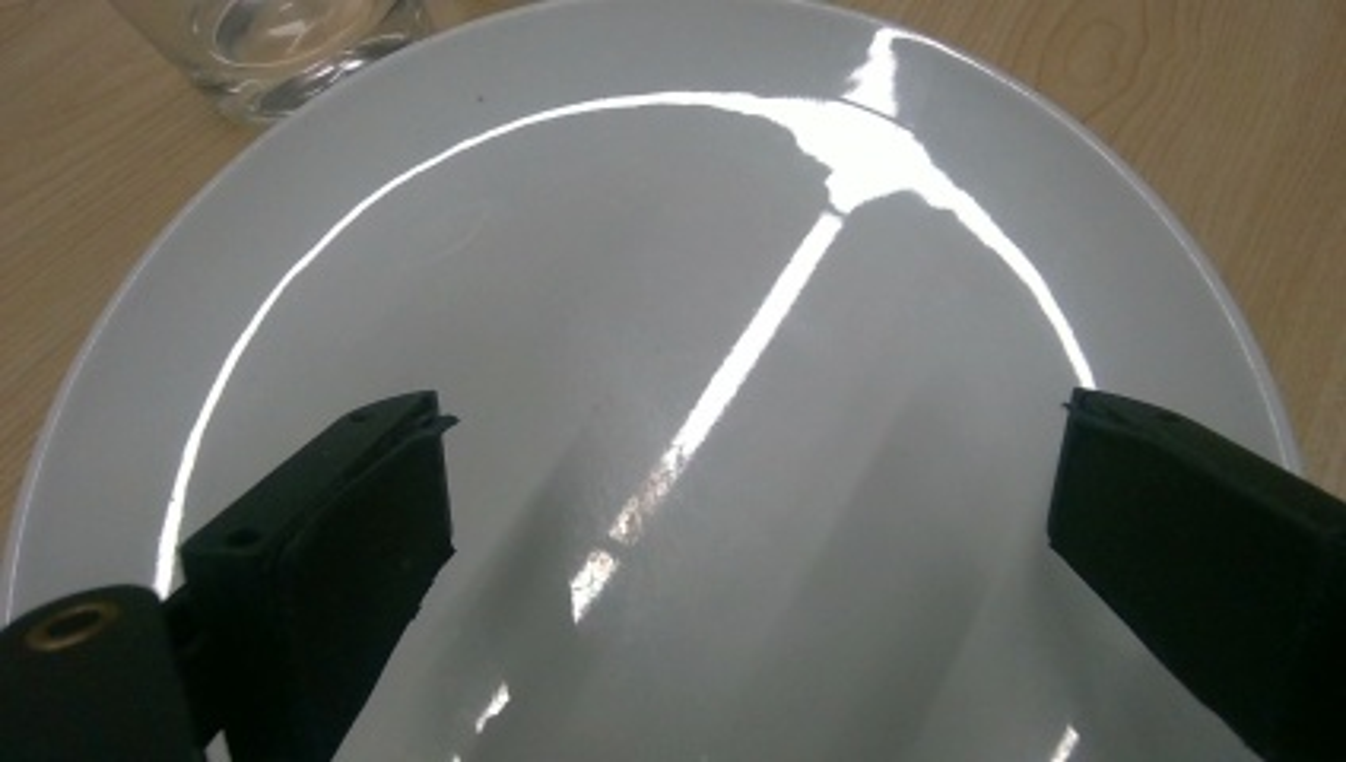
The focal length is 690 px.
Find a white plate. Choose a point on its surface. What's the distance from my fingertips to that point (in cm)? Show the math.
Where the fingertips would meet: pixel (733, 427), depth ≈ 11.4 cm
White plate: pixel (668, 300), depth ≈ 14.2 cm
Forward = object depth - fingertip depth = 14.2 - 11.4 = 2.8 cm
Right of the fingertips ≈ -1.1 cm
Down from the fingertips ≈ -2.4 cm
Straight-line distance = sqrt(forward^2 + right^2 + down^2) = sqrt(2.8^2 + (-1.1)^2 + (-2.4)^2) = 3.8 cm
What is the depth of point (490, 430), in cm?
13.2
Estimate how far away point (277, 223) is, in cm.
14.2
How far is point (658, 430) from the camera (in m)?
0.13
